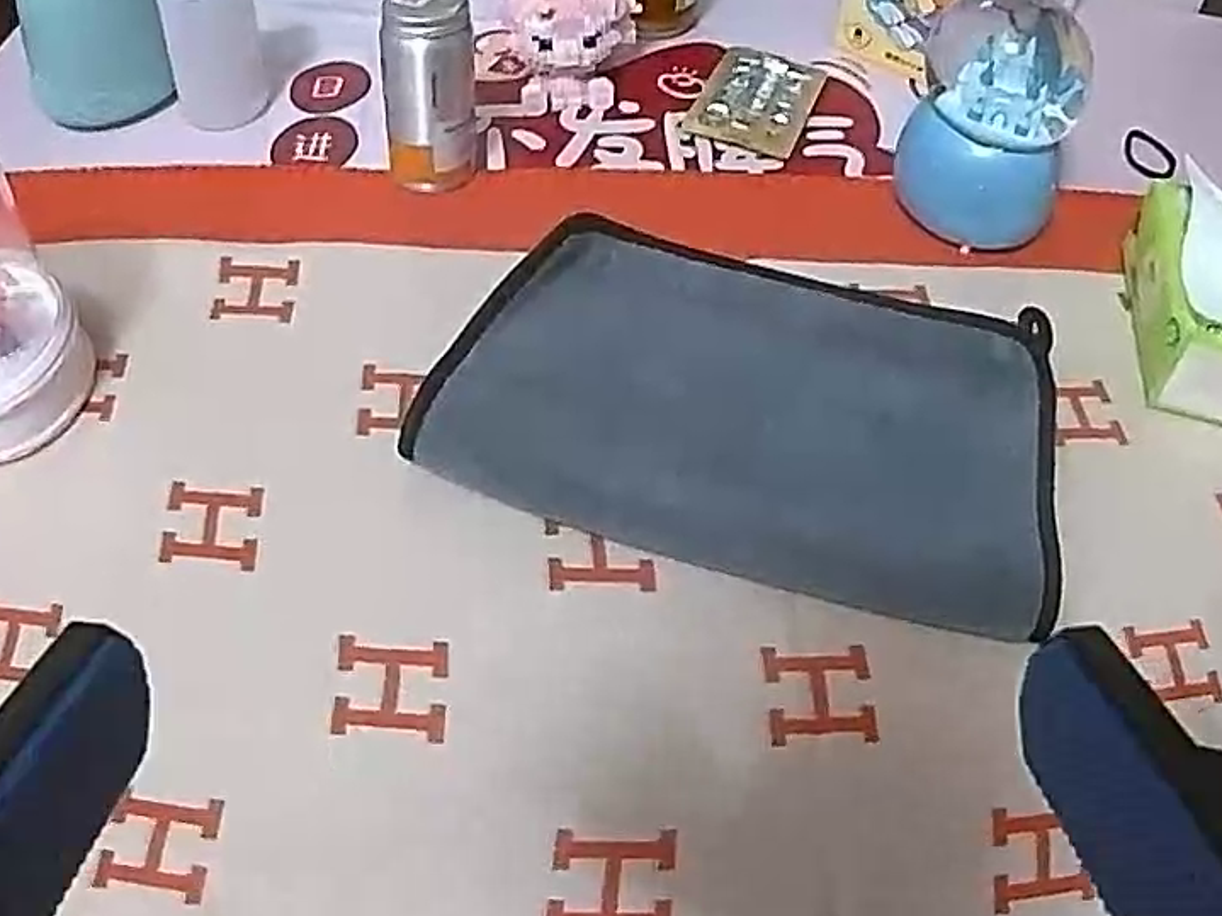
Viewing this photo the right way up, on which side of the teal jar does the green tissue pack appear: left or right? right
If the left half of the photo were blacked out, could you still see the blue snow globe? yes
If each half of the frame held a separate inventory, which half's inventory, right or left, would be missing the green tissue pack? left
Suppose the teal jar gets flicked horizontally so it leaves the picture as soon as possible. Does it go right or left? left
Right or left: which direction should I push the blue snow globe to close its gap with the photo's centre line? left
